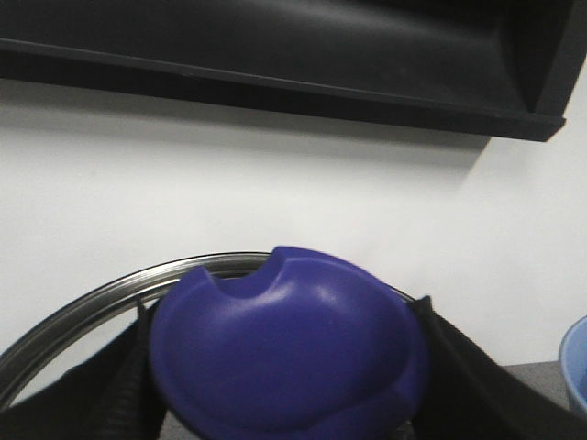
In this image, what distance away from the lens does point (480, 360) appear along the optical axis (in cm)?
8.5

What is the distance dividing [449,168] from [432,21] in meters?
0.150

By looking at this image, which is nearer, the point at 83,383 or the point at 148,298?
the point at 83,383

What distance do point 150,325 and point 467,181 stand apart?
44.0 cm

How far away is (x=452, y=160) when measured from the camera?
46.5 cm

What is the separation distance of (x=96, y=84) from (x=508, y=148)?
40.3 centimetres

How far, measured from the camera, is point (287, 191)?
414 millimetres

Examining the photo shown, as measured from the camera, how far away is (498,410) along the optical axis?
2.75 inches

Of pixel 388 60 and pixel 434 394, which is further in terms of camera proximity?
pixel 388 60

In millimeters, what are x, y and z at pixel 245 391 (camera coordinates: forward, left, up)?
(91, 10, -38)

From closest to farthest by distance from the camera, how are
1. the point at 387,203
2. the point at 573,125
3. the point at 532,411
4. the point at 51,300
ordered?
1. the point at 532,411
2. the point at 51,300
3. the point at 387,203
4. the point at 573,125

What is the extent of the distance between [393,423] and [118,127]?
1.050ft

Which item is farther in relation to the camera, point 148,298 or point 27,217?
point 27,217

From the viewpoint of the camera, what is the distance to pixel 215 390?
9.0 centimetres

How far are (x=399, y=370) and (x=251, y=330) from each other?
0.033m

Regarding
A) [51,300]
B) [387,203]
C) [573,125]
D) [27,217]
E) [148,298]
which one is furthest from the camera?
[573,125]

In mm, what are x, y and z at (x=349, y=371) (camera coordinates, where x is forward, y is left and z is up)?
(97, -12, -36)

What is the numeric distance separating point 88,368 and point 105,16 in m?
0.265

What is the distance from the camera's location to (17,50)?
0.843 ft

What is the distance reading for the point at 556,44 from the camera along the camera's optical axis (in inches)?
14.68

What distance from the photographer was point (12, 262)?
36.0cm

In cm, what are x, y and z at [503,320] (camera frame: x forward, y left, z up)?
(54.8, -25.1, -14.3)

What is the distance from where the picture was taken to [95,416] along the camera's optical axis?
66 mm
